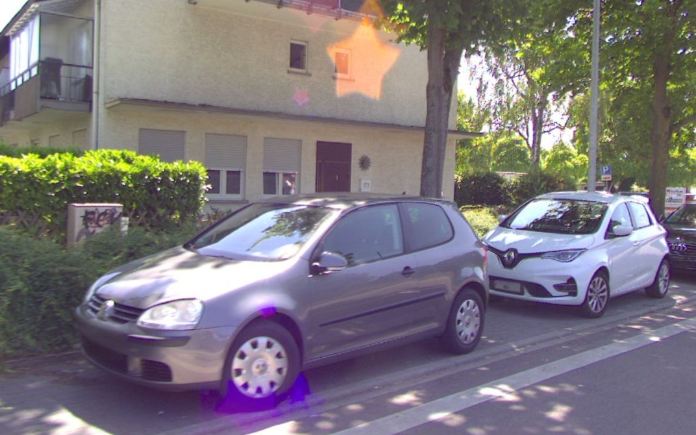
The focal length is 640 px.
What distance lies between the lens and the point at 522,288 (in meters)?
8.54

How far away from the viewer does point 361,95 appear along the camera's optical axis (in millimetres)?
19564

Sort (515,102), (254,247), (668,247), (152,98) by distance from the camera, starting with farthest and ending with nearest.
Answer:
1. (515,102)
2. (152,98)
3. (668,247)
4. (254,247)

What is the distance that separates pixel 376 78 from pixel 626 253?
1199cm

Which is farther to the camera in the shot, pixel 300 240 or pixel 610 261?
pixel 610 261

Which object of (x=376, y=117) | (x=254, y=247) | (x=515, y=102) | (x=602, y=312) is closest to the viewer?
(x=254, y=247)

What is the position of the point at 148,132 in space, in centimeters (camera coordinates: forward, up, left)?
(1558, 203, 499)

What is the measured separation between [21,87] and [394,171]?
11.2 metres

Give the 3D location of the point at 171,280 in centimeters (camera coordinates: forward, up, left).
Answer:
(458, -44, 129)

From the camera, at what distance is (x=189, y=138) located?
16.2m

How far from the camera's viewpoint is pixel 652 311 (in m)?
9.39

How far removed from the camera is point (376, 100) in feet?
65.4

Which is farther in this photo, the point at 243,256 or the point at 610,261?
the point at 610,261

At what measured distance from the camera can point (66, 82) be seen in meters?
17.8

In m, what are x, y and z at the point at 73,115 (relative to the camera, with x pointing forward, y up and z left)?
(16.54, 2.62, 7.36)

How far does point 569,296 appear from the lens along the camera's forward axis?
8.37 metres

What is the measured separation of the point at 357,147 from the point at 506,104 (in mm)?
11013

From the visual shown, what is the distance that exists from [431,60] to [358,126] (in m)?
8.17

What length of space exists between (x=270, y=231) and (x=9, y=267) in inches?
106

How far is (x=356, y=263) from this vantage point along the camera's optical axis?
5.19 m

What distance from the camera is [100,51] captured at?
15.0m

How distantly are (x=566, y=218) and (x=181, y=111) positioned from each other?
9189 millimetres

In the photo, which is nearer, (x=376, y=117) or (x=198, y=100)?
(x=198, y=100)
